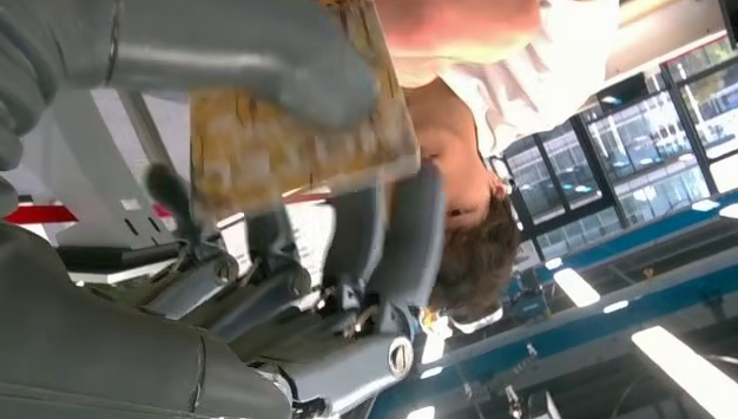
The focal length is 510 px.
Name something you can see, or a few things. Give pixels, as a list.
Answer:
- wooden room key card [297,142]

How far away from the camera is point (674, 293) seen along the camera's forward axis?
3.63 m

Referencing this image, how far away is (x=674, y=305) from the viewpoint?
11.949 ft

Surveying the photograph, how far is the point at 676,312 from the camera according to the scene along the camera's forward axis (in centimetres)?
364.3

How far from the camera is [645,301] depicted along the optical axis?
12.082 ft

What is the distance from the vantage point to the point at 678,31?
259.3 centimetres
